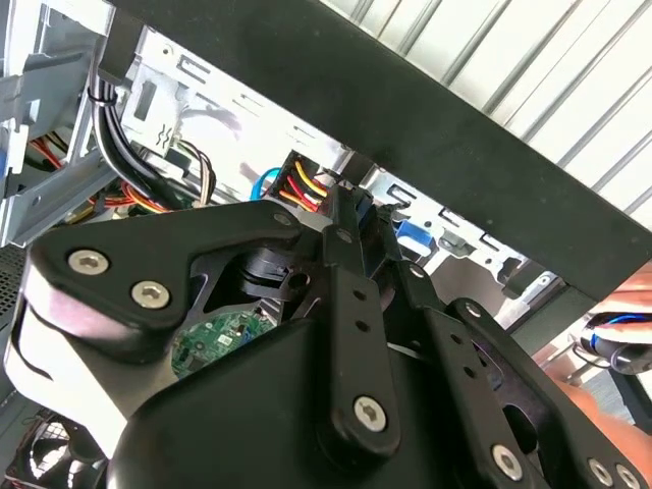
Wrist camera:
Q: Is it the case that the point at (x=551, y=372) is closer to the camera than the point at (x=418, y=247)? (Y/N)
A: N
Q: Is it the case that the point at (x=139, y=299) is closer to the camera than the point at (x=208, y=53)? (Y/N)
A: Y
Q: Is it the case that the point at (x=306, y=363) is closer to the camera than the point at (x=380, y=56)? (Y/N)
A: Y
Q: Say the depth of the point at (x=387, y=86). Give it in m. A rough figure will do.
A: It's 0.14 m away.
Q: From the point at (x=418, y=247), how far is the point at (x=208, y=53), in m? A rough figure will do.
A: My estimate is 0.11 m.
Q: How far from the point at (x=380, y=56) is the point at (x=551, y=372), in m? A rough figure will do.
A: Best guess: 0.44 m.
